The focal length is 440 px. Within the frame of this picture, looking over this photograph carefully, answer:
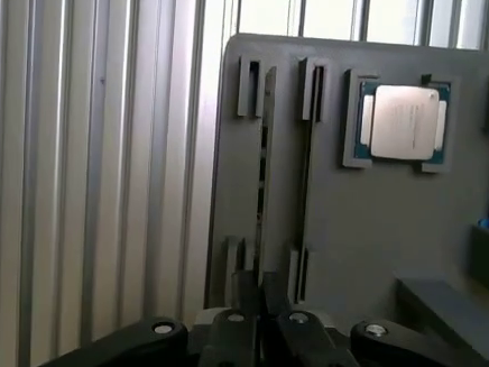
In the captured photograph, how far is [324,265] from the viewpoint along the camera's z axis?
282 mm

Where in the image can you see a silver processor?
(402, 123)

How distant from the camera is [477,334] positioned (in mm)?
213

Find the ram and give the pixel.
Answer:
[265,170]

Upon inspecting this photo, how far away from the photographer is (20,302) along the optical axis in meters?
0.28

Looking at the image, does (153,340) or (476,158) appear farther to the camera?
(476,158)

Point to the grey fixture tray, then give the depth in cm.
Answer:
[355, 231], 28.0 cm

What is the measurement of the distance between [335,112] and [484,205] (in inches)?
4.38

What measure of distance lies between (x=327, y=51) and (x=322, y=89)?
3.5 centimetres

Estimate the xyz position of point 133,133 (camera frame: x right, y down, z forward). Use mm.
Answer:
(-70, -31, 271)

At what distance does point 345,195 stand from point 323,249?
0.121 feet

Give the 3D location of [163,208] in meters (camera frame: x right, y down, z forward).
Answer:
(-0.051, 0.015, 0.278)

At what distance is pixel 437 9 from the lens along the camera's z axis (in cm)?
27.3

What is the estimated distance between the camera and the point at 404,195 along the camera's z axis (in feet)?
0.92

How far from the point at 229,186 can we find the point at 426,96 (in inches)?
5.00

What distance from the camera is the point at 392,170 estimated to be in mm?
276

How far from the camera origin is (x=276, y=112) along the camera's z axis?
0.27 metres

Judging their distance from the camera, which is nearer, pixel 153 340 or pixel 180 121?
pixel 153 340

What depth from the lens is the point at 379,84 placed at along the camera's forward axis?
25.7 centimetres

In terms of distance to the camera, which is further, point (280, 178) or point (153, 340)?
point (280, 178)
